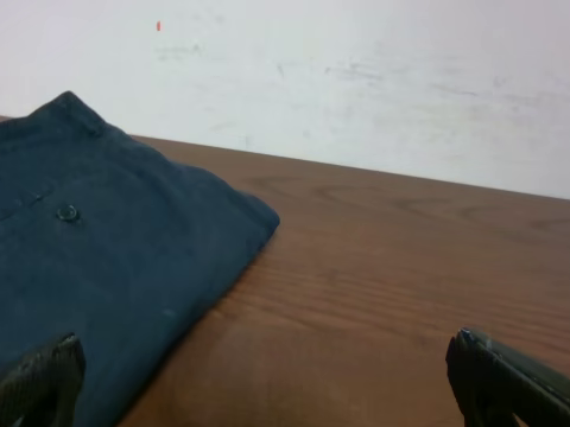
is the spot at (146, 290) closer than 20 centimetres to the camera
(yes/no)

no

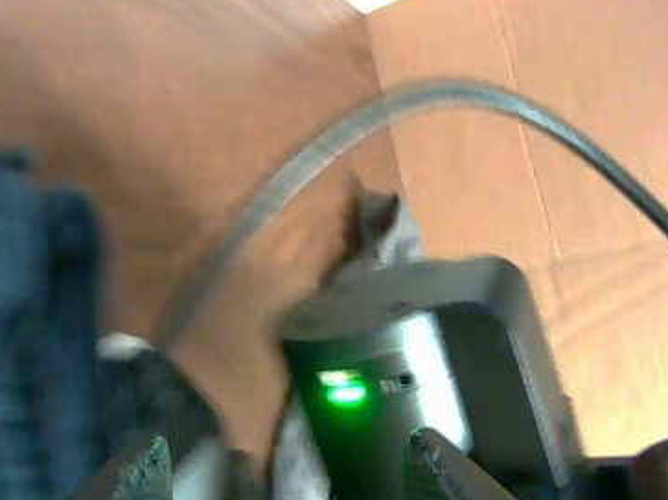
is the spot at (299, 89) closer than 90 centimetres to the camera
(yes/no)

yes

